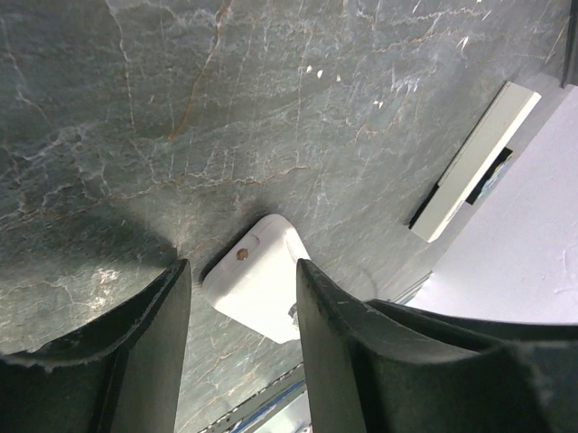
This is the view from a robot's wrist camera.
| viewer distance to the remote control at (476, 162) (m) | 0.34 |
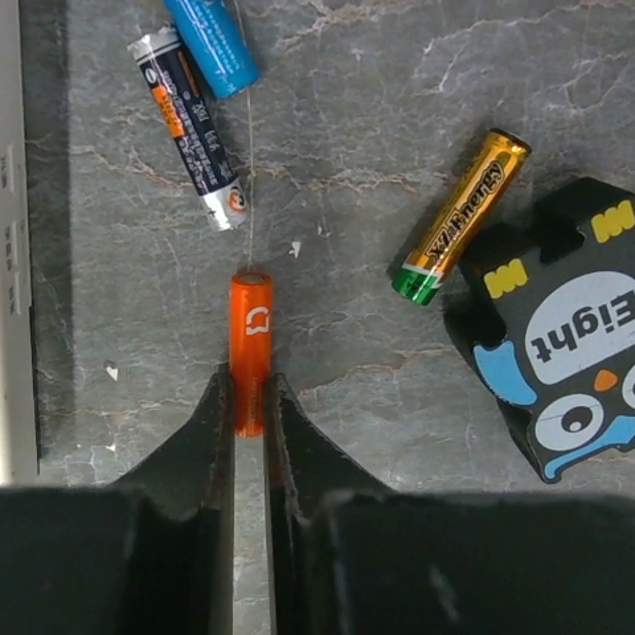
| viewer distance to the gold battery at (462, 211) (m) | 0.13 |
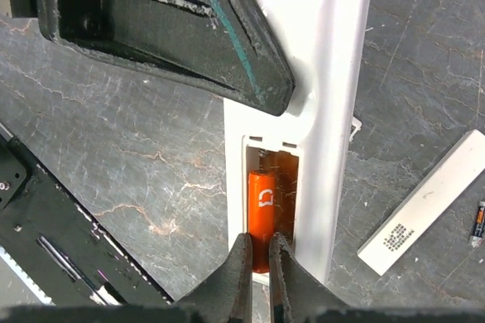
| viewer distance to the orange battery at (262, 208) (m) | 0.14 |
